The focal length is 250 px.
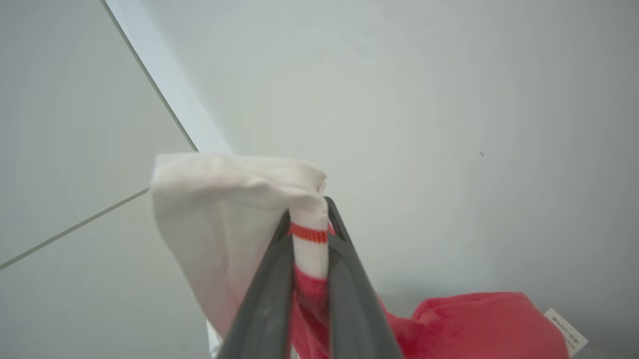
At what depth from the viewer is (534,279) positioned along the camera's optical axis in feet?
1.418

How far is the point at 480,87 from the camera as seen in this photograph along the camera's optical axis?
36.4 cm

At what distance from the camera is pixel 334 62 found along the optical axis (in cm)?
46.3

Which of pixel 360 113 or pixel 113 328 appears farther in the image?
pixel 113 328

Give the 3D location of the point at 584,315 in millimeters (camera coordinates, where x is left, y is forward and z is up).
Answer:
(-456, 394, -203)

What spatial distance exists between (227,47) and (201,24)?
0.080 metres

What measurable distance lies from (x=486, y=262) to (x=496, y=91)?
12.77 inches

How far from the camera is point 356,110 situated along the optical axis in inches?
19.20

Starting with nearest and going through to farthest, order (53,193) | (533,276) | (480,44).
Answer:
(480,44), (533,276), (53,193)

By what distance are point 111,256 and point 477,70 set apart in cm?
85.5

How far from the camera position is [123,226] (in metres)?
0.593

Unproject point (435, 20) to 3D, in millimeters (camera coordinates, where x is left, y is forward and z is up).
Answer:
(-172, 357, 267)

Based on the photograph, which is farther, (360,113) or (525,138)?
(360,113)

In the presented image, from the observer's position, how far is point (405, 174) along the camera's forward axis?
52.8cm

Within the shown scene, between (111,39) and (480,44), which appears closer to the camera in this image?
(480,44)

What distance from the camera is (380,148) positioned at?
1.693ft

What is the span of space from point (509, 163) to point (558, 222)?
118mm

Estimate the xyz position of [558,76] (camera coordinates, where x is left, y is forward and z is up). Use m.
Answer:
(-0.306, 0.298, 0.156)

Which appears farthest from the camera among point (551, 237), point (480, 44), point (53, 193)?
point (53, 193)

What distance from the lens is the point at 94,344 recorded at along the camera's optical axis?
0.573 metres

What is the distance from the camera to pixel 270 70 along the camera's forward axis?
20.67 inches

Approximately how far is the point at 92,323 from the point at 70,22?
0.717 m

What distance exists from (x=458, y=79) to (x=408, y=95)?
8.5 cm
